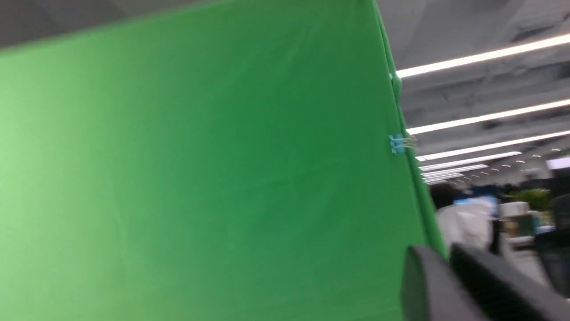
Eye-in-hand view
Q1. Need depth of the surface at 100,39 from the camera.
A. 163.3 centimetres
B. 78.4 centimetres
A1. B

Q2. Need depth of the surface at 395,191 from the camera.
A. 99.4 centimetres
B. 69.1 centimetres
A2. B

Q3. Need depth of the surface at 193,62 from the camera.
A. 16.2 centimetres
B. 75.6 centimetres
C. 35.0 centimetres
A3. B

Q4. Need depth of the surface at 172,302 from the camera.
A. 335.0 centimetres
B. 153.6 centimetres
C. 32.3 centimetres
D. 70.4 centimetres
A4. D

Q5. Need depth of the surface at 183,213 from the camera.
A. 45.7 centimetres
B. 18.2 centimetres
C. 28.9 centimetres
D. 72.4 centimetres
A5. D

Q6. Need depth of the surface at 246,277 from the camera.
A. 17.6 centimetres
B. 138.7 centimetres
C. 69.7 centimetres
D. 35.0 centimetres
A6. C

